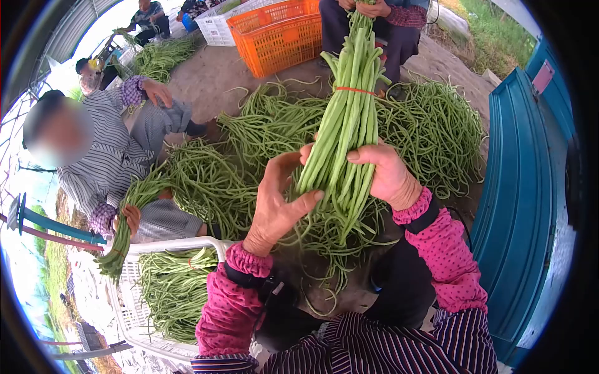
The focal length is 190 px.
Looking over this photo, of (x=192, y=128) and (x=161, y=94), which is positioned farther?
(x=192, y=128)

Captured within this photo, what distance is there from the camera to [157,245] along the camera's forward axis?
488 millimetres

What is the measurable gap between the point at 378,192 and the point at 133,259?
2.958 feet

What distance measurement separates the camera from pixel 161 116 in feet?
2.075

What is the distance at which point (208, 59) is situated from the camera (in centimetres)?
120.2

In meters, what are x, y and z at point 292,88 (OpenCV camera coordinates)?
(0.021, -0.511, 0.955)

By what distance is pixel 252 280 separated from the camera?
0.254m

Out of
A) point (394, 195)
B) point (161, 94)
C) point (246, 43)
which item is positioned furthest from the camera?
point (246, 43)

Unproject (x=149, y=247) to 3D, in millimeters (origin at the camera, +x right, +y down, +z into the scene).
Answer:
(-478, 226, 506)

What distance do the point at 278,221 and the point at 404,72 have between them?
1.193 metres

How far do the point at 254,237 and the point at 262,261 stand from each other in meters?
0.040

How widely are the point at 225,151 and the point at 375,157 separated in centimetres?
79.6

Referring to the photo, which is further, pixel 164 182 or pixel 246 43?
pixel 246 43

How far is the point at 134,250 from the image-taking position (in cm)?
54.4

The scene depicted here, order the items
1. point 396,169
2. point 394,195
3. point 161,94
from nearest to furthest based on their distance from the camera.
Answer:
point 396,169 < point 394,195 < point 161,94

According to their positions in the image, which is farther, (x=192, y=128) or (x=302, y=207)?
(x=192, y=128)

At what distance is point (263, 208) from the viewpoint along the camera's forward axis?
254 millimetres

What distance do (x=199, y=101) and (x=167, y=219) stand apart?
0.876 metres

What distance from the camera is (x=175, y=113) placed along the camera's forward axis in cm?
68.8

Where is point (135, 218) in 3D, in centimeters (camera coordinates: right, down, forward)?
(-41.3, 9.7, 39.0)

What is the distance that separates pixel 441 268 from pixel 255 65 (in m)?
1.122

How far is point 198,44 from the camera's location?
1384mm

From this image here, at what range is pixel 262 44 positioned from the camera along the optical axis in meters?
0.790
